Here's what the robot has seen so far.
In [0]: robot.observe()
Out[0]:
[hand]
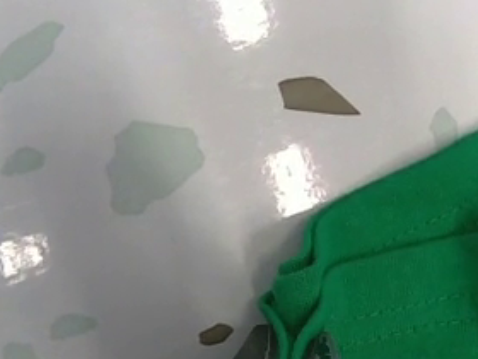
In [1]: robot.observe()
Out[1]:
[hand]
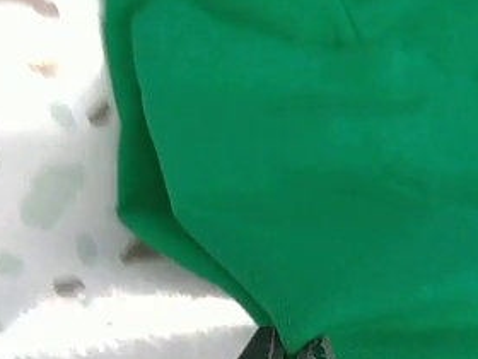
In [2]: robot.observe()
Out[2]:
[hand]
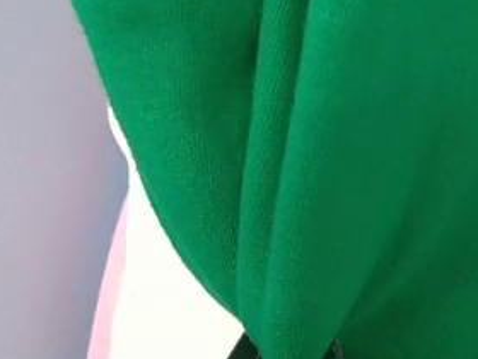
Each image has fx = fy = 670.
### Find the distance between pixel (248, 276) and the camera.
4.0in

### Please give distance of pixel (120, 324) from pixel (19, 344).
3.6in

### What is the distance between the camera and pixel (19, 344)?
16.1in

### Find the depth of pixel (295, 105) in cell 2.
3.9in

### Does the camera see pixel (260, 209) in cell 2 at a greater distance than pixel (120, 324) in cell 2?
nope

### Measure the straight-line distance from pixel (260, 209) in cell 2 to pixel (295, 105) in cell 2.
0.6in

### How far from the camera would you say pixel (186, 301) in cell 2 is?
11.8in

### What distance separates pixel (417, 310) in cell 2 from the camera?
5.6in

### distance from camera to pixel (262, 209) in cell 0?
5.8in

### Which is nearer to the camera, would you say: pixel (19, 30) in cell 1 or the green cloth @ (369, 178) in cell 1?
pixel (19, 30) in cell 1

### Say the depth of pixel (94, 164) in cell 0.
5.6in

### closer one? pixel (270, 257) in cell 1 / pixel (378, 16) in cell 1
pixel (270, 257) in cell 1

